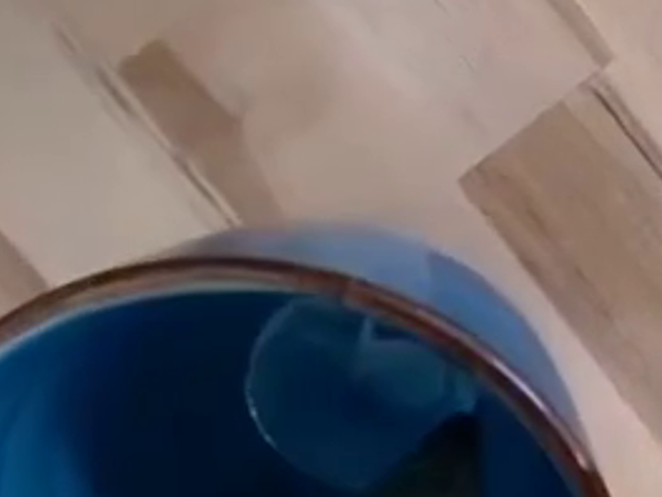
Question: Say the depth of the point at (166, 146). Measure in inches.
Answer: The point at (166, 146) has a depth from the camera of 7.6 inches.

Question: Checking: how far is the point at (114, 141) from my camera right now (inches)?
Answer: The depth of the point at (114, 141) is 7.7 inches.

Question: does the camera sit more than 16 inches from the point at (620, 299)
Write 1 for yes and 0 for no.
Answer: 0

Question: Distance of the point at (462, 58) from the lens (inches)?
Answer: The depth of the point at (462, 58) is 7.0 inches.

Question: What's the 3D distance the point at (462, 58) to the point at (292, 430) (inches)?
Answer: The point at (292, 430) lies at a distance from the point at (462, 58) of about 3.6 inches.

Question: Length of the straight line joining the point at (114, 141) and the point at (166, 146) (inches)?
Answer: The point at (166, 146) lies at a distance from the point at (114, 141) of about 0.5 inches.

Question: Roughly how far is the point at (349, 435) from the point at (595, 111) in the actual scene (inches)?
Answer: A straight line from the point at (349, 435) to the point at (595, 111) would be 3.6 inches long.

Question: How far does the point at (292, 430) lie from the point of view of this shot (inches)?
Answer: The point at (292, 430) is at a depth of 7.5 inches.

